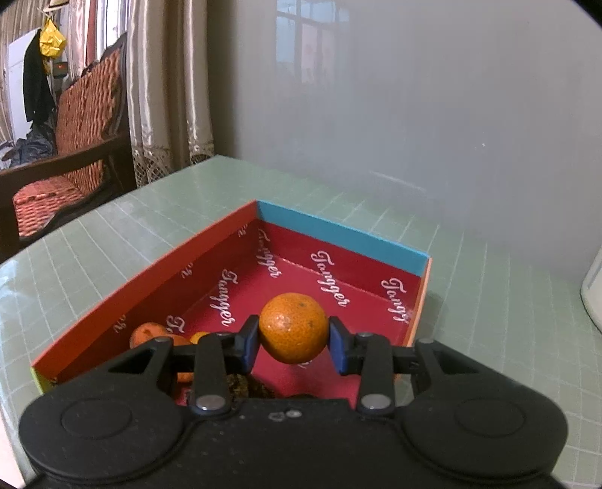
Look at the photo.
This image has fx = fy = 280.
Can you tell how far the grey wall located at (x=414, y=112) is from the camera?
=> 13.3 inches
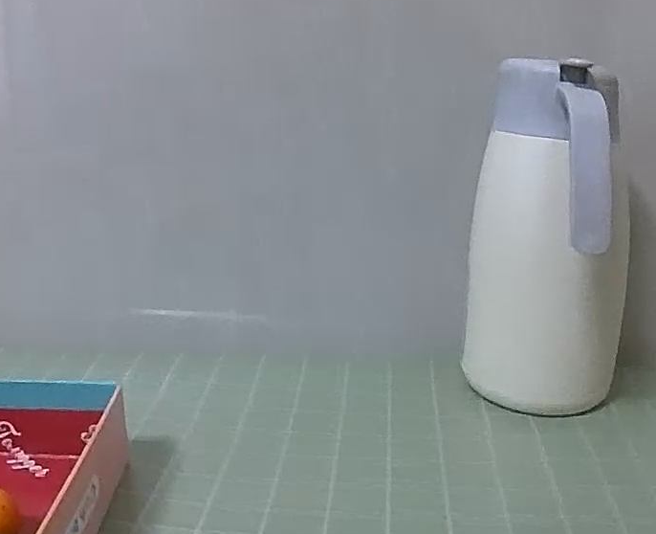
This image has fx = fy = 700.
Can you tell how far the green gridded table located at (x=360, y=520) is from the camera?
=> 15.4 inches
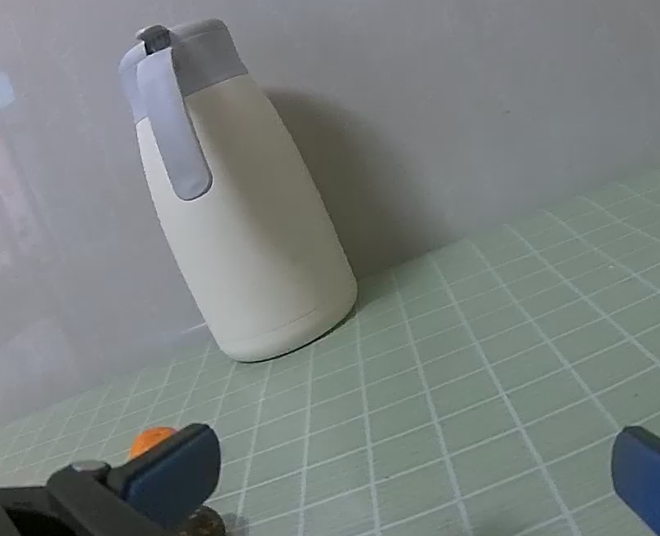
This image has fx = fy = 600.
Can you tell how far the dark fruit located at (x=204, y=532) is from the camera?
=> 9.9 inches
